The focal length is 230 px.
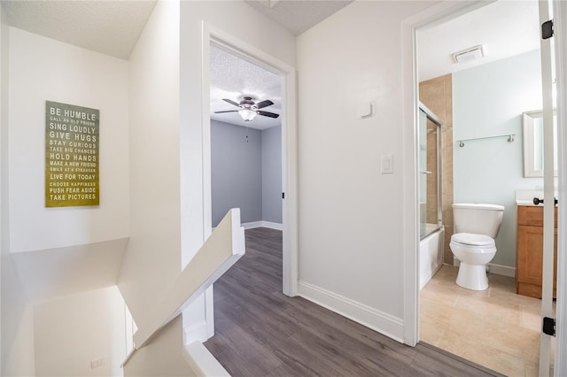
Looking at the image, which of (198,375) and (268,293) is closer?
(198,375)

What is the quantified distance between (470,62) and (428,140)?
3.17 ft

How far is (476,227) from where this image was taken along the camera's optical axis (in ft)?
8.77

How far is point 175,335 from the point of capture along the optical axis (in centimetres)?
157

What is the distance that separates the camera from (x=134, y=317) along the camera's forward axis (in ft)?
7.46

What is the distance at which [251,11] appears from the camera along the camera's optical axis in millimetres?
1881

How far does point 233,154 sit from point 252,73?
278cm

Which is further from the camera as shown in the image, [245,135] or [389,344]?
[245,135]

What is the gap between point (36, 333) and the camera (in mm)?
2811

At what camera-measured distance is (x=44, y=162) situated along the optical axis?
2.03m

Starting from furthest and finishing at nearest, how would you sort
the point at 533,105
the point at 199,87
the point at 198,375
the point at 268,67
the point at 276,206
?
the point at 276,206 > the point at 533,105 > the point at 268,67 > the point at 199,87 > the point at 198,375

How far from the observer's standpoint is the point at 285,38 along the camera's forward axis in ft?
7.07

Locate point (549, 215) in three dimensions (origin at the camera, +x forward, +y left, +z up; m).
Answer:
(1.12, -1.30, -0.13)

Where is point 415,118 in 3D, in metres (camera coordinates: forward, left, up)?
(1.51, -0.87, 0.46)

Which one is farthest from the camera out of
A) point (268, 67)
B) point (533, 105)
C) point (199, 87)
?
point (533, 105)

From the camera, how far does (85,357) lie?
324 cm

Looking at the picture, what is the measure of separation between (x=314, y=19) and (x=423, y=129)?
5.65 feet

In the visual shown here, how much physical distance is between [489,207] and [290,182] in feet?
7.51

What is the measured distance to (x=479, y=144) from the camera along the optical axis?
2805 millimetres

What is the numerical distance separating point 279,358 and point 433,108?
3441 millimetres

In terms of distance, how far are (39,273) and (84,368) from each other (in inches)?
80.3

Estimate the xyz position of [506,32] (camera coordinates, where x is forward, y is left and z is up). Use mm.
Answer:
(2180, -2109, 1480)

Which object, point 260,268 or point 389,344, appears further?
point 260,268
